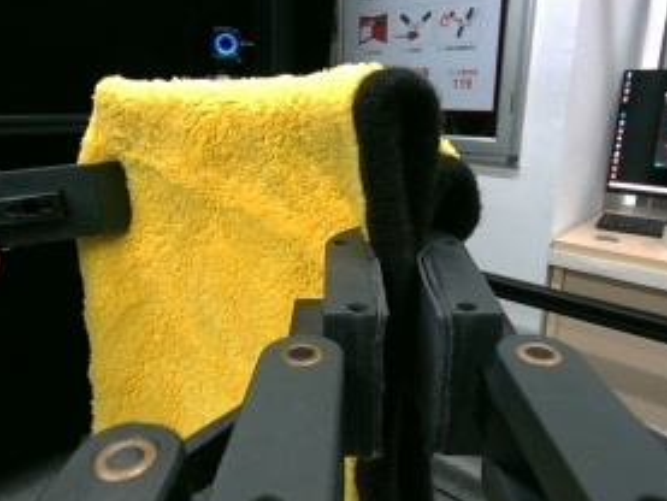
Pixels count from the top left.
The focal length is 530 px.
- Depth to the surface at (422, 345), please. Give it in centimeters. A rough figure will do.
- Its depth is about 9 cm.
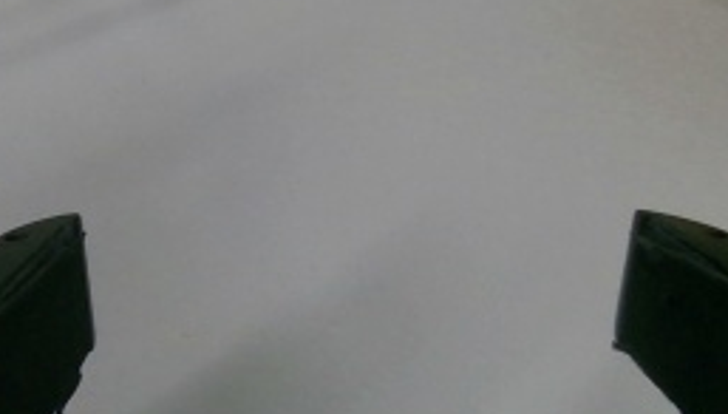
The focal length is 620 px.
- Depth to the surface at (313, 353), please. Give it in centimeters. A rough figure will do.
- Its depth is about 15 cm.
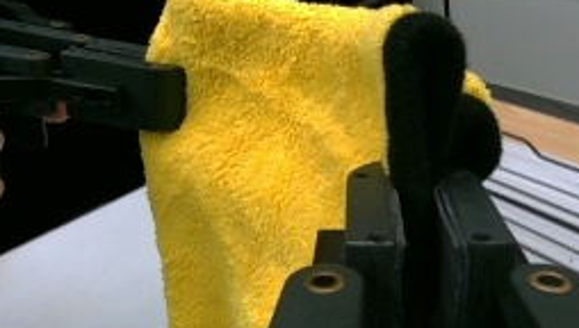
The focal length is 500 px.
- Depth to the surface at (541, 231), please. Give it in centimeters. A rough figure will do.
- Its depth is about 37 cm.
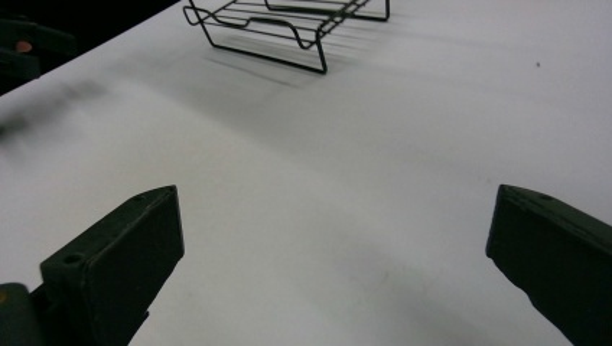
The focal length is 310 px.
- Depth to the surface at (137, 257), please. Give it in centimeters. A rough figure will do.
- Its depth is about 7 cm.
